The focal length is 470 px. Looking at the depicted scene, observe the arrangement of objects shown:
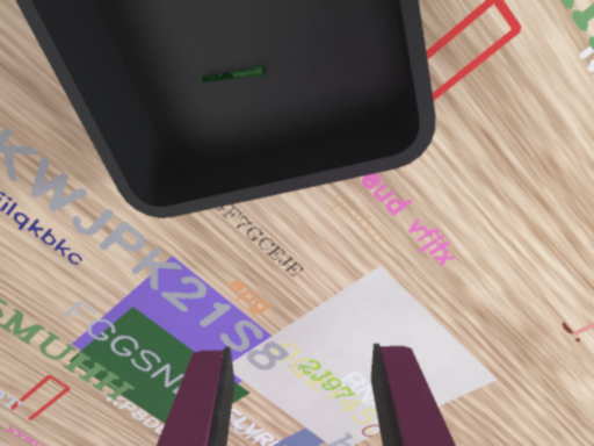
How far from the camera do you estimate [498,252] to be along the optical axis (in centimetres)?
24.1

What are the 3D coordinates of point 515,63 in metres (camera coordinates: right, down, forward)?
(0.090, -0.066, 0.193)

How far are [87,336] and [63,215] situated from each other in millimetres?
93

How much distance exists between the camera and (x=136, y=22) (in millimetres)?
197

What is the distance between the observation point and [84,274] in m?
0.279

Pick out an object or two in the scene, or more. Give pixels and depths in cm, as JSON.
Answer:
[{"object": "bolt", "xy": [234, 74], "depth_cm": 20.0}, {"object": "tray", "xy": [244, 124], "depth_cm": 21.6}]

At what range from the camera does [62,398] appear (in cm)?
34.6

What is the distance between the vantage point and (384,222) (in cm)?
23.9

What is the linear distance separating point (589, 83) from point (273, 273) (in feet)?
0.574

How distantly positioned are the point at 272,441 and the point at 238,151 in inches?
9.18

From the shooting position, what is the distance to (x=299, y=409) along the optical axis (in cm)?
32.4

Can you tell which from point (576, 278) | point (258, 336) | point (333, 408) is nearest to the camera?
point (576, 278)

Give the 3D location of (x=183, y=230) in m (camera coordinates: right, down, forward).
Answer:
(-0.062, 0.004, 0.254)

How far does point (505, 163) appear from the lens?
21.6 cm

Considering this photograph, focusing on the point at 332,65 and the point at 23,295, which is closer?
the point at 332,65

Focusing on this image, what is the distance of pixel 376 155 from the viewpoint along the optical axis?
0.178 meters

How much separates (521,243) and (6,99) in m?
0.264

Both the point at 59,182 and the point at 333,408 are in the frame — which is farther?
the point at 333,408
